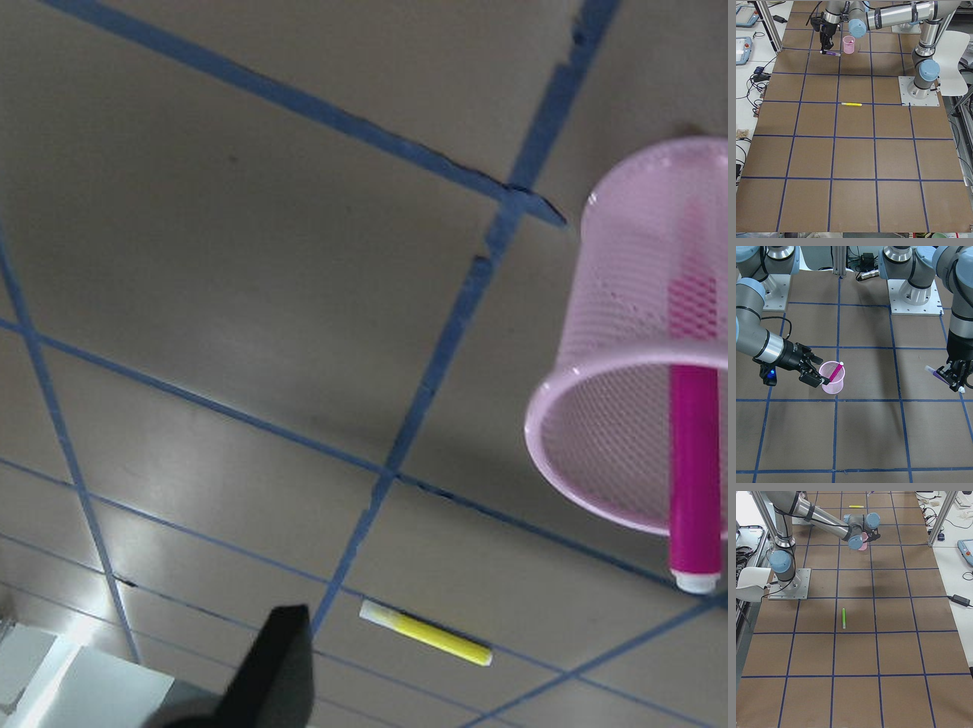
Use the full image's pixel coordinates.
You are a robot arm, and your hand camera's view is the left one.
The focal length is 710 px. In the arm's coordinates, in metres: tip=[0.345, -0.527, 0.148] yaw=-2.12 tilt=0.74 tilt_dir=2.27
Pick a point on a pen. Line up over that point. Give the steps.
Pen: pixel (690, 454)
Spot straight below the gripper: (613, 223)
Offset right in the picture: about 0.037 m
Offset up in the picture: about -0.014 m
Picture right, in the arm's axes = (cos(yaw), sin(yaw)) = (cos(-2.12), sin(-2.12)) = (-0.522, -0.853)
Picture up, in the arm's axes = (-sin(yaw), cos(yaw)) = (0.853, -0.522)
Move = offset right * picture right + offset up * picture up = 0.037 * (-0.522, -0.853) + (-0.014) * (0.853, -0.522) = (-0.031, -0.024) m
New position = tip + move = (0.345, -0.527) + (-0.031, -0.024) = (0.314, -0.551) m
Length of the move = sqrt((-0.031)^2 + (-0.024)^2) = 0.039 m
Lined up already (within 0.02 m)? 0.039 >= 0.02, so no
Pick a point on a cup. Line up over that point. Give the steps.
Cup: pixel (634, 241)
Spot straight below the gripper: (613, 223)
Offset right in the picture: about 0.009 m
Offset up in the picture: about 0.028 m (measured parallel to the ground, though from here the point appears below the landing spot)
Picture right, in the arm's axes = (cos(yaw), sin(yaw)) = (cos(-2.12), sin(-2.12)) = (-0.522, -0.853)
Picture up, in the arm's axes = (-sin(yaw), cos(yaw)) = (0.853, -0.522)
Move = offset right * picture right + offset up * picture up = 0.009 * (-0.522, -0.853) + 0.028 * (0.853, -0.522) = (0.019, -0.022) m
New position = tip + move = (0.345, -0.527) + (0.019, -0.022) = (0.364, -0.549) m
Length of the move = sqrt(0.019^2 + (-0.022)^2) = 0.029 m
Lined up already (within 0.02 m)? 0.029 >= 0.02, so no
